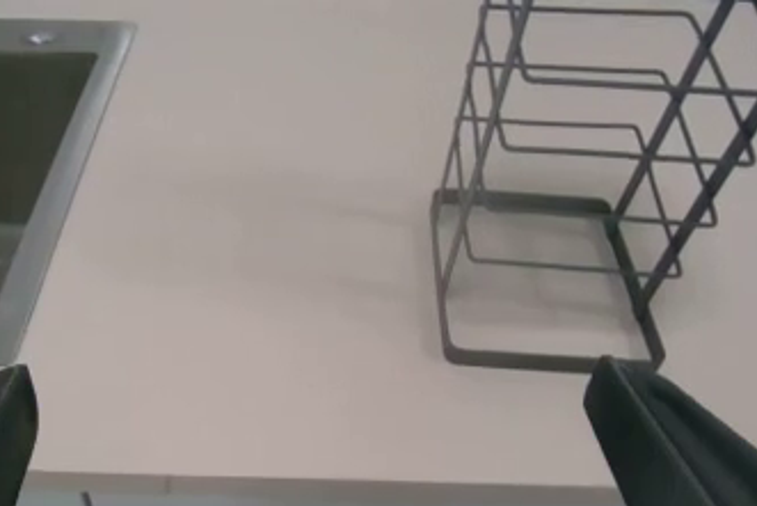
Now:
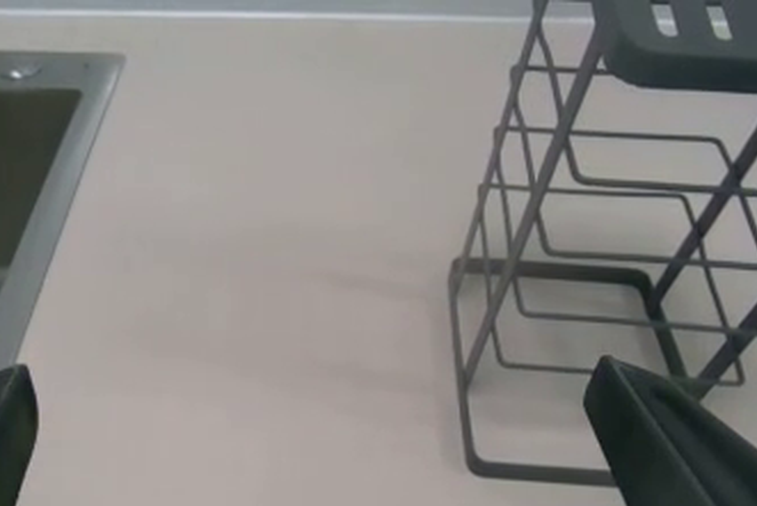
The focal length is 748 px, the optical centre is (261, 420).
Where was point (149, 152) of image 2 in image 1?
[159, 104]
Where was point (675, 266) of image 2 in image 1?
[629, 190]
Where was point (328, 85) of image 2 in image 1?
[322, 49]
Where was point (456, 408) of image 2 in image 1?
[435, 310]
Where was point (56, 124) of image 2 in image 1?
[73, 85]
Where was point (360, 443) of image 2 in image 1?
[349, 336]
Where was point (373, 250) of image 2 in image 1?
[363, 185]
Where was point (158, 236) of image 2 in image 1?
[169, 174]
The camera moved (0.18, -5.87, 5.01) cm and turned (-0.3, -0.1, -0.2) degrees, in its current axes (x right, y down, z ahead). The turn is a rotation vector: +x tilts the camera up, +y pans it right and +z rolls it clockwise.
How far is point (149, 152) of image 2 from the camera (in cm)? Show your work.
In image 1: (159, 104)
Lens distortion: small
Corrected for the turn = (159, 104) rotated by (0.3, 0.1, 0.2) degrees = (161, 99)
Shift in y = 99 - 152 = -53 px
Pixels from centre = 99 - 420 = -321 px
Depth = (focal length × move down - pixels from centre × move ahead) / shift = (748 × (-5.87) - (-321) × 5.01) / (-53) = (-4390.76 - (-1608.21)) / (-53) = -2782.55 / (-53) = 52.5 cm
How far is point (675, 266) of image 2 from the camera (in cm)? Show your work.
In image 1: (629, 190)
Lens distortion: small
Corrected for the turn = (629, 190) rotated by (0.3, 0.1, 0.2) degrees = (632, 187)
Shift in y = 187 - 266 = -79 px
Pixels from centre = 187 - 420 = -233 px
Depth = (focal length × move down - pixels from centre × move ahead) / shift = (748 × (-5.87) - (-233) × 5.01) / (-79) = (-4390.76 - (-1167.33)) / (-79) = -3223.43 / (-79) = 40.8 cm
